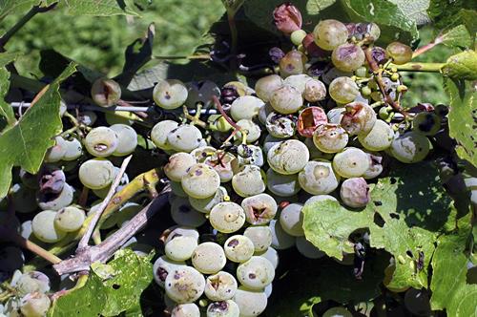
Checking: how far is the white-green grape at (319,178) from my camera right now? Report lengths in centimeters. 44.4 centimeters, roughly.
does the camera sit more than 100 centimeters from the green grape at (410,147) no
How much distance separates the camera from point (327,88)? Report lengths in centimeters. Its depth is about 46.7 centimeters.
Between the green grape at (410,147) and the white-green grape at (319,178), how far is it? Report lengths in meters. Roughly 0.037 meters in a straight line.
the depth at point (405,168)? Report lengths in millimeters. The camera is 463 millimeters from point (405,168).
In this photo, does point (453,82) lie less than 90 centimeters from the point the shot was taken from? yes
